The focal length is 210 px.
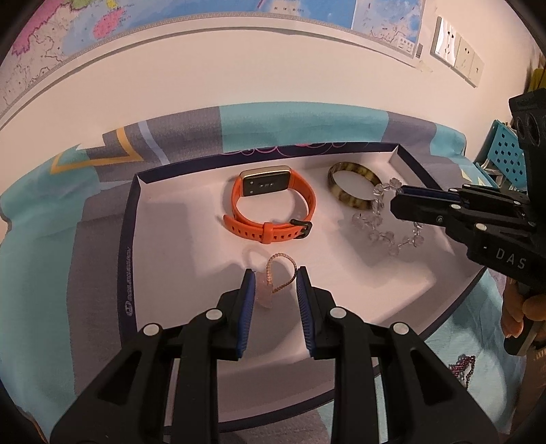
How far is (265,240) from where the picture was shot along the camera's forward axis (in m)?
0.148

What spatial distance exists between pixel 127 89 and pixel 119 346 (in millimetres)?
239

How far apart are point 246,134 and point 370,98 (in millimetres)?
199

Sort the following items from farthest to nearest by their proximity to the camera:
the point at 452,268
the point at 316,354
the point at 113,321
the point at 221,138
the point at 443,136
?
the point at 443,136, the point at 221,138, the point at 452,268, the point at 113,321, the point at 316,354

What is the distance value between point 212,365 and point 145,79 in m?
0.248

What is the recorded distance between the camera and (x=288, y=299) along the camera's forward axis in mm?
129

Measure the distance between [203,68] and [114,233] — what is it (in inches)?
7.29

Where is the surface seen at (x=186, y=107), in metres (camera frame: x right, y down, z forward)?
(-0.099, -0.127, 0.197)

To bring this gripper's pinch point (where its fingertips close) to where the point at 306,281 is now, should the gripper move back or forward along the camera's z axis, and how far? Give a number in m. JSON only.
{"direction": "back", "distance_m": 0.026}

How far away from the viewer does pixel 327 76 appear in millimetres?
216

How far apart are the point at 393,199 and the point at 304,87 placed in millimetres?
182

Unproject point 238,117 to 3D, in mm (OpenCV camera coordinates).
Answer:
(-39, -114, 210)

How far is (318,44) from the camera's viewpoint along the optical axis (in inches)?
7.03

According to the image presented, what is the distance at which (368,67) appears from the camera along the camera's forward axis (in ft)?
0.698

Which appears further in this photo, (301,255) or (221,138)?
(221,138)

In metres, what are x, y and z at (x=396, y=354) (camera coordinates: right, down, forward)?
(0.042, 0.047, 0.053)

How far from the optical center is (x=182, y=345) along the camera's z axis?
6.5 cm

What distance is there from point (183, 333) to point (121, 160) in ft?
0.718

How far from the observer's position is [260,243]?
0.500 feet

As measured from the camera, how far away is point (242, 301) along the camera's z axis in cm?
8.9

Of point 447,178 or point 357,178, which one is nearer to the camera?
point 357,178

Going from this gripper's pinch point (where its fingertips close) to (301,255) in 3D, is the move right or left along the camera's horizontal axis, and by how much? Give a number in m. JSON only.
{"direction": "right", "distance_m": 0.020}

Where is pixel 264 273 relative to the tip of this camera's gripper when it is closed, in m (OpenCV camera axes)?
(-0.006, 0.001, 0.007)

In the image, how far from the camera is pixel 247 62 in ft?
0.591

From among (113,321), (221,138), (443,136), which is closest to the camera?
(113,321)

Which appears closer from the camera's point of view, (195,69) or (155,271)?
(155,271)

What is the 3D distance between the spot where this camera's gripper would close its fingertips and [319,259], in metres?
0.038
